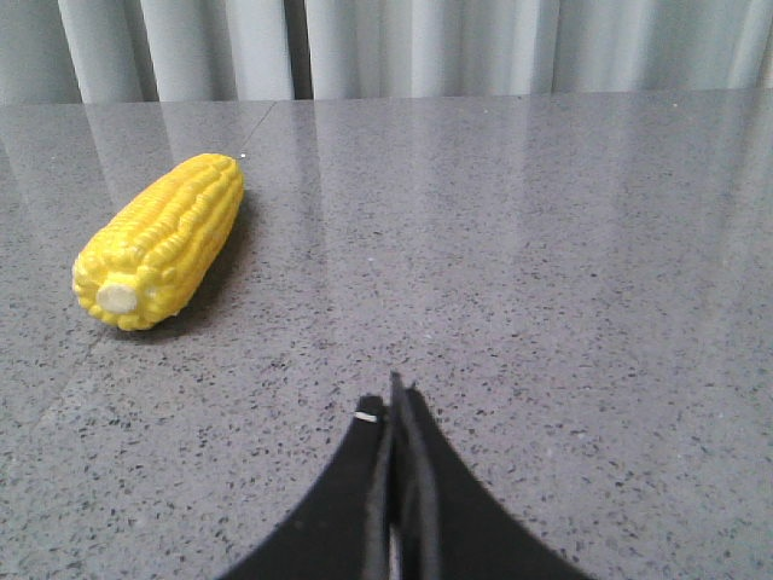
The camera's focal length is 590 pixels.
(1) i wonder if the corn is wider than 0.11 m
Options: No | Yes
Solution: No
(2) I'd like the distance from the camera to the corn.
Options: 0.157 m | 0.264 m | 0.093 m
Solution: 0.264 m
